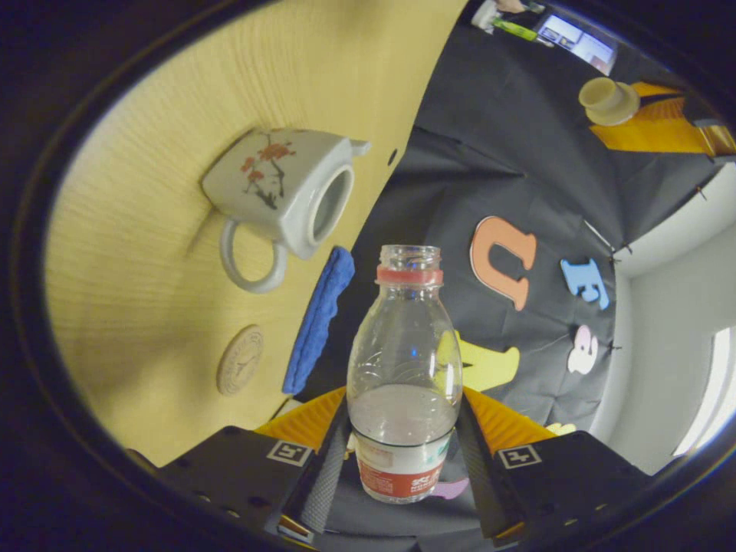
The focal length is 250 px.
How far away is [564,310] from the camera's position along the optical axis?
791 millimetres

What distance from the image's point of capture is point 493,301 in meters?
0.737

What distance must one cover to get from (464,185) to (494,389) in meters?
0.835

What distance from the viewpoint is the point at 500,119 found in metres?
0.535

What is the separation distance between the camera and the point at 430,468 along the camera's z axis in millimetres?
96

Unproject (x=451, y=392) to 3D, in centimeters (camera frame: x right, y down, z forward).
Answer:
(3.6, 6.1, 9.8)

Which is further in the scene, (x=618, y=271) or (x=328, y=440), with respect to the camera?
(x=618, y=271)

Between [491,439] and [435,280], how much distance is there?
84 mm

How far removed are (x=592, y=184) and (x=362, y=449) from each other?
114.4 cm

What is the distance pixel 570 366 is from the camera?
0.703m

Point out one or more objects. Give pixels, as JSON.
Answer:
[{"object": "white flowered teapot", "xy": [284, 195]}, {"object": "round coaster", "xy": [240, 359]}, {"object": "cream teapot lid", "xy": [606, 101]}, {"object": "clear water bottle", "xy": [405, 345]}]

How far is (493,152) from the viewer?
2.535ft

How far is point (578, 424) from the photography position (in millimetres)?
609

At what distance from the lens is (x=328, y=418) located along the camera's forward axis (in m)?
0.096

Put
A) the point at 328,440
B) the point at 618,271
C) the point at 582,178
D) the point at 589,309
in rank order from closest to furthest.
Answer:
the point at 328,440 < the point at 582,178 < the point at 589,309 < the point at 618,271

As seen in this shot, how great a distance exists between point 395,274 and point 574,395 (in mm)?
1184

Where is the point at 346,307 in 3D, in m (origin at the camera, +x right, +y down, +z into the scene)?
(-0.058, 0.095, 0.666)

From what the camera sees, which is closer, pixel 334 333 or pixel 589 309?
pixel 334 333
